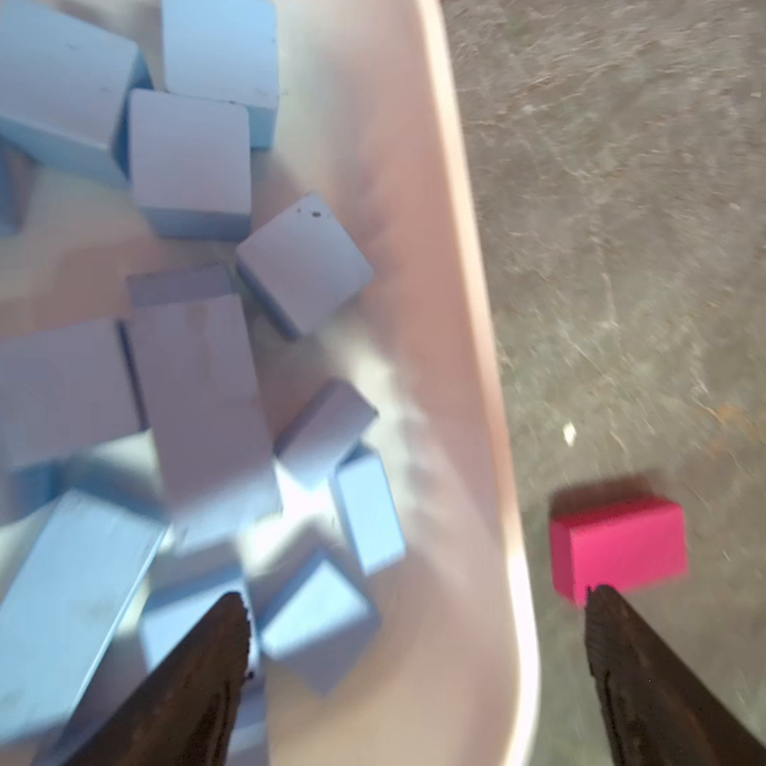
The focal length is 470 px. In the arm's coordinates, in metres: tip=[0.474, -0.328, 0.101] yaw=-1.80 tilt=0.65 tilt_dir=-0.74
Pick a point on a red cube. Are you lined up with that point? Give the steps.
Red cube: at (618, 546)
Going straight down, the gripper lands at: (356, 532)
Gap right in the picture ≈ 0.114 m
Gap up in the picture ≈ -0.019 m
Picture right, in the arm's axes = (cos(yaw), sin(yaw)) = (cos(-1.80), sin(-1.80)) = (-0.227, -0.974)
Picture up, in the arm's axes = (-sin(yaw), cos(yaw)) = (0.974, -0.227)
Move = gap right × picture right + gap up × picture up = 0.114 × (-0.227, -0.974) + (-0.019) × (0.974, -0.227) = (-0.044, -0.107) m
Target = tip + move = (0.474, -0.328) + (-0.044, -0.107) = (0.430, -0.435) m
Length of the move = √((-0.044)² + (-0.107)²) = 0.116 m
Lined up (within 0.02 m)? 0.116 ≥ 0.02, so no
